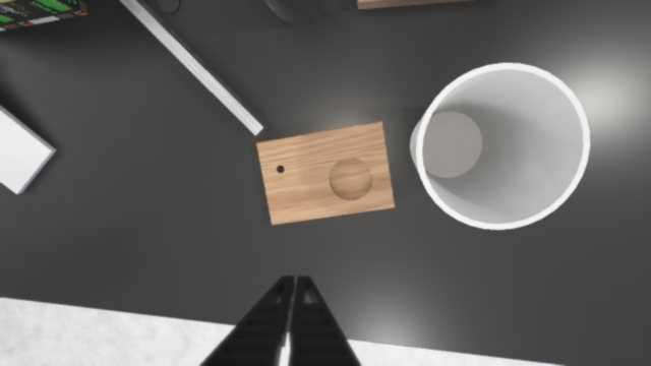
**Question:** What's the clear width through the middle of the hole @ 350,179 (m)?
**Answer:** 0.037 m

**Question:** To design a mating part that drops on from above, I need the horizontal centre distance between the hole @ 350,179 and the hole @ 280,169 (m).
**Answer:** 0.062 m

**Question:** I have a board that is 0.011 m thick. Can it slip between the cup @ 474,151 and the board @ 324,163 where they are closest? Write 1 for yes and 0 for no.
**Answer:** 1

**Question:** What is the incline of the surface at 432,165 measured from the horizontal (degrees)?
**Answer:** 0°

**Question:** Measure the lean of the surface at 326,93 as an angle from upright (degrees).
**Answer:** 90°

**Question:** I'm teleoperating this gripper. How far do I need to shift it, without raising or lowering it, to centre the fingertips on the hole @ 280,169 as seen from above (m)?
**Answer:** 0.051 m

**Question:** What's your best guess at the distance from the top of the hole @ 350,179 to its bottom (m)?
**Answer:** 0.006 m

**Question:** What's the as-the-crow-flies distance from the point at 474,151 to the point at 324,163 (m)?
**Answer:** 0.127 m

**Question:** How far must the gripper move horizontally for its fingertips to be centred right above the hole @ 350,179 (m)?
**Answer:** 0.020 m

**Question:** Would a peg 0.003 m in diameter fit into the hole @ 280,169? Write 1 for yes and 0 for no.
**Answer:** 1

